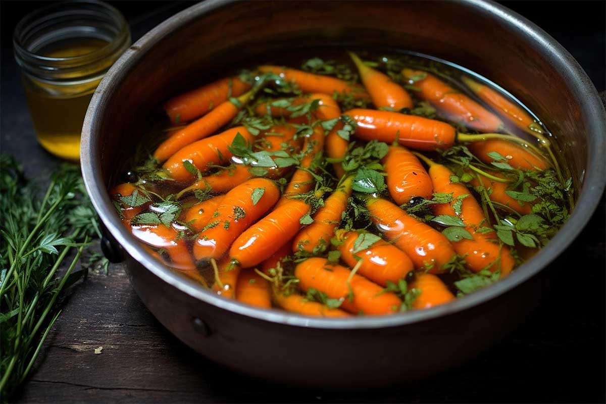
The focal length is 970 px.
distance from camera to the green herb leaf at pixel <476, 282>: 47.0 cm
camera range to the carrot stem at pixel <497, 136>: 55.0 cm
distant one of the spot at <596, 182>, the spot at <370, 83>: the spot at <370, 83>
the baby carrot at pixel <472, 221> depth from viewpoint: 50.2 cm
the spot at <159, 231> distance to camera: 50.3 cm
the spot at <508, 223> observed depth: 50.3 cm
